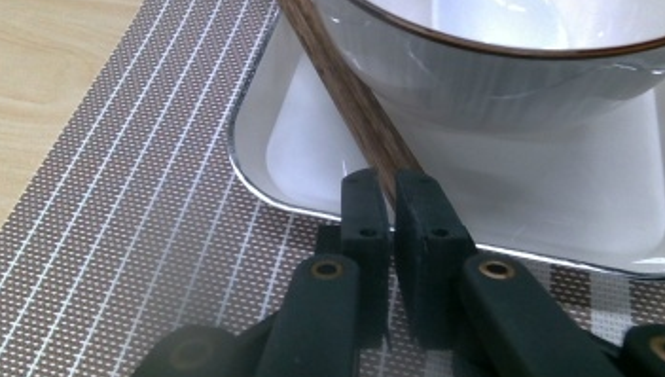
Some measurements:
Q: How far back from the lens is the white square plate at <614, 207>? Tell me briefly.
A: The white square plate at <614, 207> has a depth from the camera of 12.8 cm.
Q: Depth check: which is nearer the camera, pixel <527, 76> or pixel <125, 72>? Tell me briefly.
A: Looking at pixel <527, 76> and pixel <125, 72>, what sits nearer the lens is pixel <527, 76>.
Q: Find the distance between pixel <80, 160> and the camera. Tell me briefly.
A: The depth of pixel <80, 160> is 16.0 cm.
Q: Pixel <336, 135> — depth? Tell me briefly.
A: The range from the camera to pixel <336, 135> is 15.1 cm.
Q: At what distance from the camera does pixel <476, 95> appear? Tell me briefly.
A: From where the picture was taken, pixel <476, 95> is about 9.1 cm away.
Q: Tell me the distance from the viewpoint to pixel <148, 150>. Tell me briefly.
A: Pixel <148, 150> has a depth from the camera of 15.9 cm.
